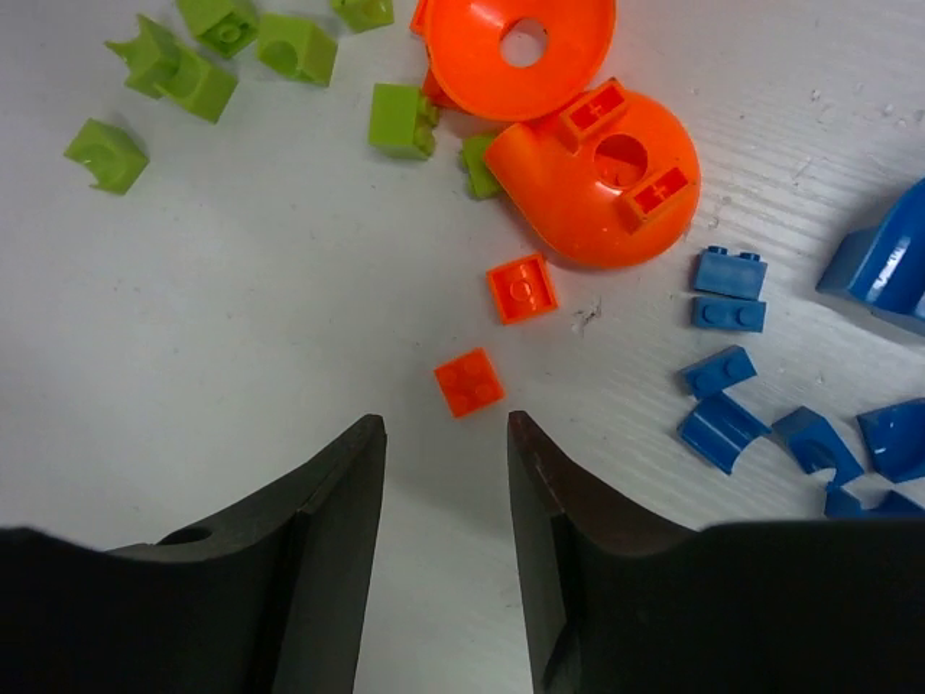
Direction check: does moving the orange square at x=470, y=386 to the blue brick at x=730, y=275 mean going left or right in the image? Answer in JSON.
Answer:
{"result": "right"}
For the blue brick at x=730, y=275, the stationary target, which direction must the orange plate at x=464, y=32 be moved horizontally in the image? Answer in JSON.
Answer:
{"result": "right"}
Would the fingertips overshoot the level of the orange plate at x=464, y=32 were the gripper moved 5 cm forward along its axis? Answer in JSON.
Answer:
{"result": false}
